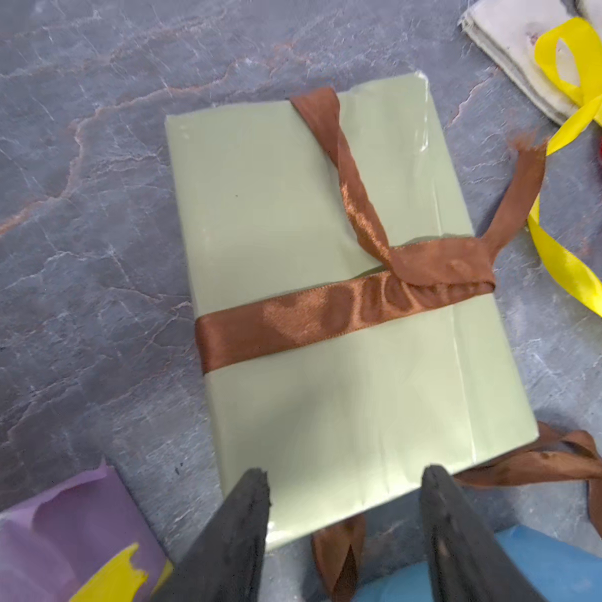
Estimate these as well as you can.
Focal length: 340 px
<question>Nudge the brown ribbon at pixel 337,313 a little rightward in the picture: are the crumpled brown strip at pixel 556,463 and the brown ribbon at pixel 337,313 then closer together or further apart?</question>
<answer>closer together</answer>
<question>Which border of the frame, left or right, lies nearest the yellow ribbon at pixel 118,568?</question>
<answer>left</answer>
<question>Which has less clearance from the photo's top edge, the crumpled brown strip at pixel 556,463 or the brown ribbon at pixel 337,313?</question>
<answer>the brown ribbon</answer>
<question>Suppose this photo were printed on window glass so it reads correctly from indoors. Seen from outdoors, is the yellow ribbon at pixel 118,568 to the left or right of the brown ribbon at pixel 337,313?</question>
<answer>right</answer>
